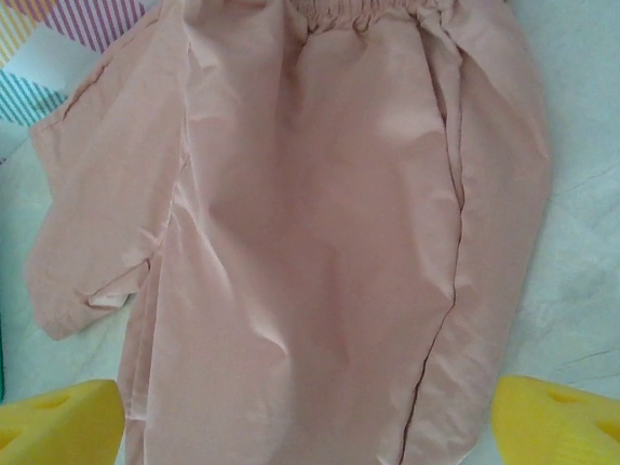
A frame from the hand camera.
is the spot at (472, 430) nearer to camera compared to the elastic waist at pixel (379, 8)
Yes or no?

yes

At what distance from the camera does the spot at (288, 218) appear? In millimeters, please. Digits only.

284

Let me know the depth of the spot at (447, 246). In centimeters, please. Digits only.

25.0

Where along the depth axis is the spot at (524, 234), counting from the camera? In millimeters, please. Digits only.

237

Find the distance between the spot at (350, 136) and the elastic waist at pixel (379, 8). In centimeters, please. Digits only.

9.0

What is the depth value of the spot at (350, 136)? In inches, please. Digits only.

11.5

